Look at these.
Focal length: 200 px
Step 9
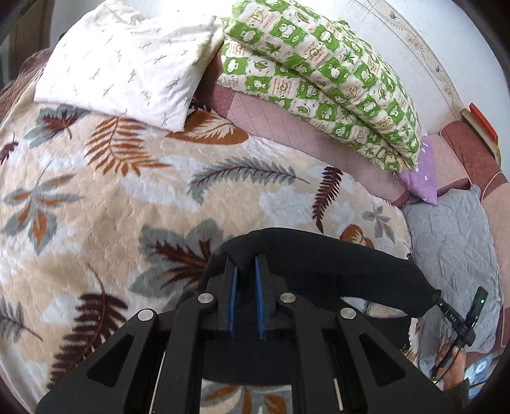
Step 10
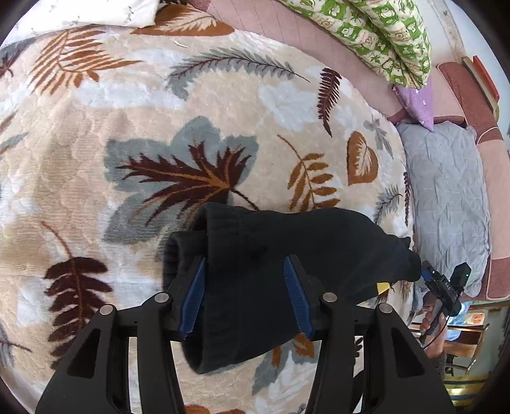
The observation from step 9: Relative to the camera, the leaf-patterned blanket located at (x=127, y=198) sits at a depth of 0.233 metres.
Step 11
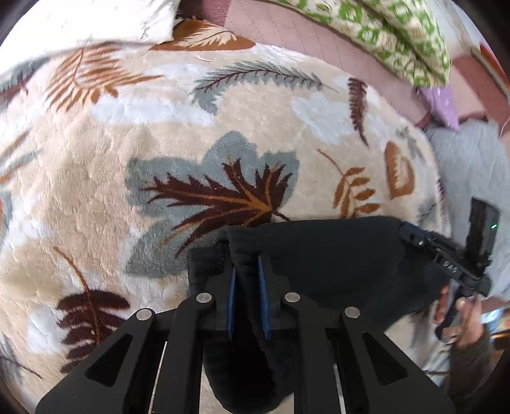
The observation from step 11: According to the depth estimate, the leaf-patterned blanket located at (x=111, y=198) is 0.117 metres from the camera.
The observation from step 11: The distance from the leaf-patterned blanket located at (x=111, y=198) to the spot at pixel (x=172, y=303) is 0.085 metres.
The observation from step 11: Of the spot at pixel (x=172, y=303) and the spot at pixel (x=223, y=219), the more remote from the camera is the spot at pixel (x=223, y=219).
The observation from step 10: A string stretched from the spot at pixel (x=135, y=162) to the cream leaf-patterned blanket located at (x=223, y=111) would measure 0.107 metres.
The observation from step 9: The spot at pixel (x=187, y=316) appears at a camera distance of 0.065 metres.
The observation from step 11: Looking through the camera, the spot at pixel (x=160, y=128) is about 0.146 metres away.
